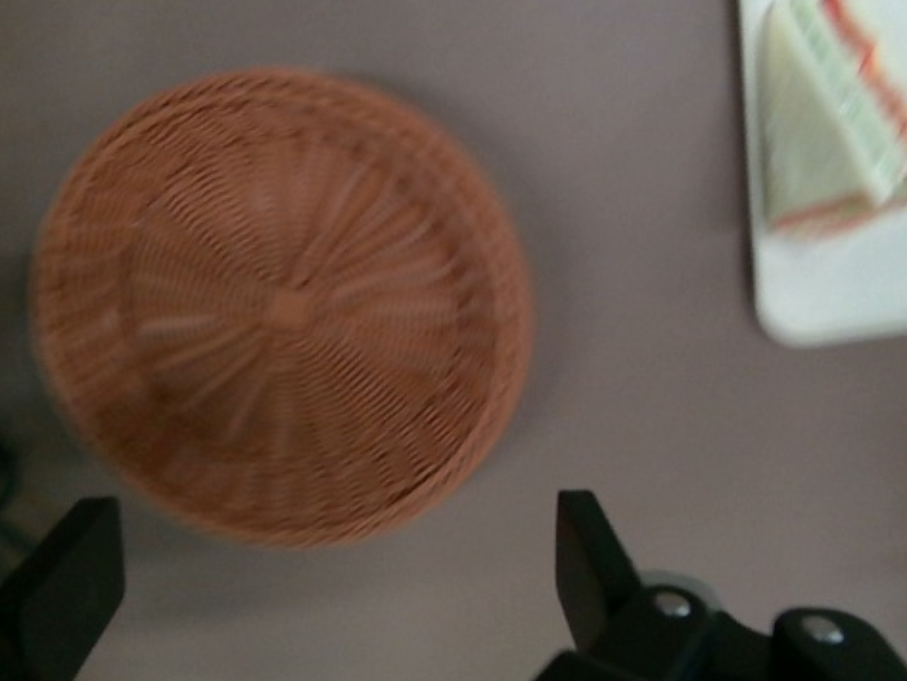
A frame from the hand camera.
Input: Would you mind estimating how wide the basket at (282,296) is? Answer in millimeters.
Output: Probably around 289 millimeters.
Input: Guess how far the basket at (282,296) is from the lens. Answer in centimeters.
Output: Depth: 47.9 centimeters.
